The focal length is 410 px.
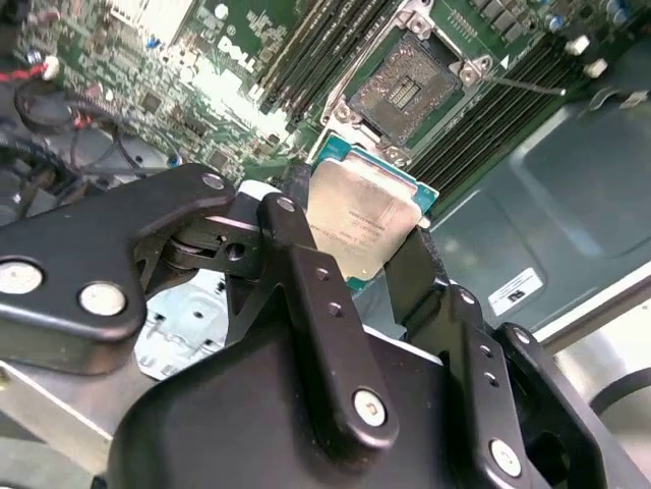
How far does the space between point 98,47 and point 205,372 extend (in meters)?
0.275

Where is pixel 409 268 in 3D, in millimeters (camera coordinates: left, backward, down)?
(-30, -143, 9)

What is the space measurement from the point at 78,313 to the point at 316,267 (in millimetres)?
46

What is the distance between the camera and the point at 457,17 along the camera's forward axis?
24.5 cm

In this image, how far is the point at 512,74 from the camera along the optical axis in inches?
10.34

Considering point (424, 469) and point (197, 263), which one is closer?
point (424, 469)

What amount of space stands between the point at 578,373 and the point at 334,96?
317 millimetres

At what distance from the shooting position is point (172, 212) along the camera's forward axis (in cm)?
8.7

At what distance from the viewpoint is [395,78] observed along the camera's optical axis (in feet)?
0.866

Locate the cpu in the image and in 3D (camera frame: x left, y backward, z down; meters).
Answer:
(363, 208), at (-0.014, -0.143, -0.012)

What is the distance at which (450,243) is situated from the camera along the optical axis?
0.980 feet

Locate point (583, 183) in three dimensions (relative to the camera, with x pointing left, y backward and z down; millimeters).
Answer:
(-150, -232, -34)

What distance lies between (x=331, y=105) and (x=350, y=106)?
0.043 feet

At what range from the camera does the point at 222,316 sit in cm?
28.0

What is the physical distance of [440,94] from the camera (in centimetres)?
27.0

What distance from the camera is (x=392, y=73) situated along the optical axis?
0.262m

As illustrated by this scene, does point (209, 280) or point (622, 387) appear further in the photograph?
point (622, 387)

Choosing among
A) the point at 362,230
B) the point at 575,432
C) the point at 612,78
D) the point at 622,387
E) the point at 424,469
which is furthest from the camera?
the point at 622,387
